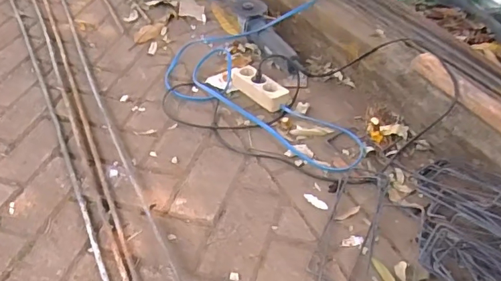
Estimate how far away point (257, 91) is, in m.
1.133
